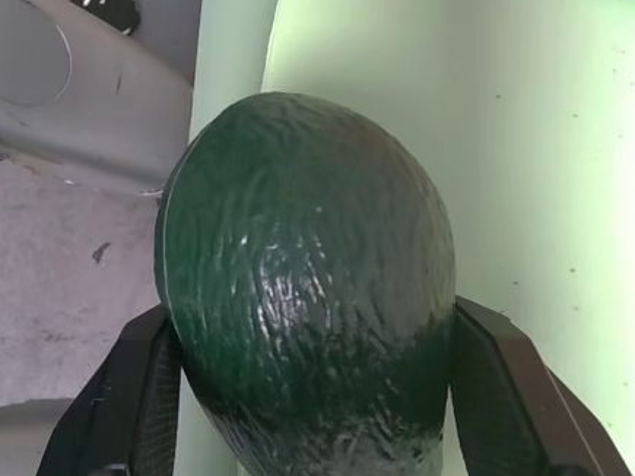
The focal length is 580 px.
**How far is the spot at x=266, y=450 from me, looking through this camera? Reply in plain English.**
The spot at x=266, y=450 appears at a camera distance of 4 in.

**Can you tell if the dark green avocado at x=304, y=354 is more than 2 in away from the camera? (yes/no)**
yes

**Compute the depth of the spot at x=302, y=272 in camera coordinates. Reply in plain English.**
Relative to the camera, the spot at x=302, y=272 sits at a depth of 4 in.

**Work out how far the spot at x=311, y=57 is from the camera's viewpoint. Reply in plain English.**
The camera sees the spot at x=311, y=57 at a depth of 5 in.

**distance from camera to the spot at x=209, y=336? Reply in plain English.**
The distance from the camera to the spot at x=209, y=336 comes out to 4 in.

**Camera distance of the spot at x=318, y=269? Reply in plain English.**
The distance from the camera to the spot at x=318, y=269 is 4 in.

**Where along the depth axis is the spot at x=329, y=393, counting from the camera? Reply in plain English.**
The range from the camera to the spot at x=329, y=393 is 4 in.

